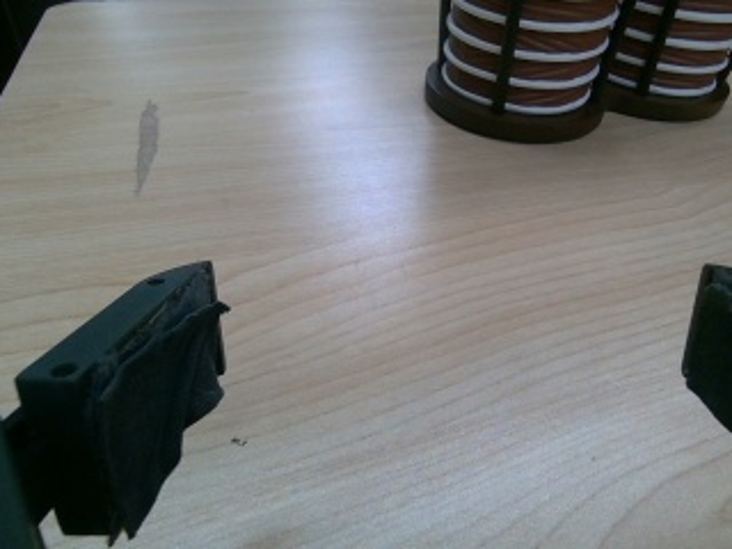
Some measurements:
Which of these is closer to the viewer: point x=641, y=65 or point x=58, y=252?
Point x=58, y=252.
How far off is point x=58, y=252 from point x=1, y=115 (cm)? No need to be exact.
13 centimetres.
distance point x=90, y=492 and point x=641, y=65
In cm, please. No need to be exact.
33 centimetres.
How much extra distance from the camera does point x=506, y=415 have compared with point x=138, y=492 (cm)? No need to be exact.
7 centimetres.
